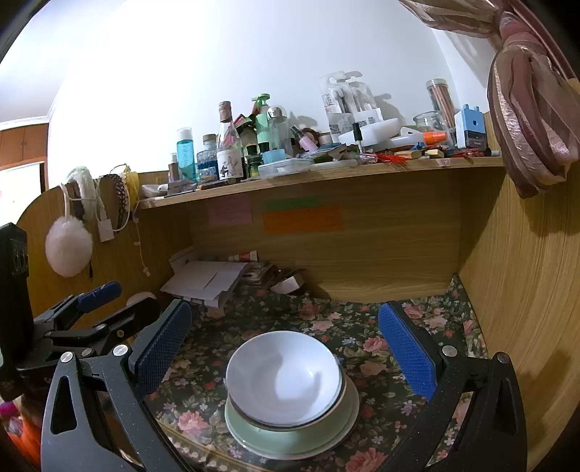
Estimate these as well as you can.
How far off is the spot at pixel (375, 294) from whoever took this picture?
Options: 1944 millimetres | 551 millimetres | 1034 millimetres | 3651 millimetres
551 millimetres
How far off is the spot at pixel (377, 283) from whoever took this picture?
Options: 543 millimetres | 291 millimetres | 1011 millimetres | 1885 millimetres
543 millimetres
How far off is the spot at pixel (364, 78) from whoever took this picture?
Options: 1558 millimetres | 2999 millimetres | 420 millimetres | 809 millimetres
420 millimetres
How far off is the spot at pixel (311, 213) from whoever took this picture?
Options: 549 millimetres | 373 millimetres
549 millimetres
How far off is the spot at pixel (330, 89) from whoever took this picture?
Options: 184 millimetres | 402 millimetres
402 millimetres
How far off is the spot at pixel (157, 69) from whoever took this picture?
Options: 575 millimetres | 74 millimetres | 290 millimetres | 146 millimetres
575 millimetres
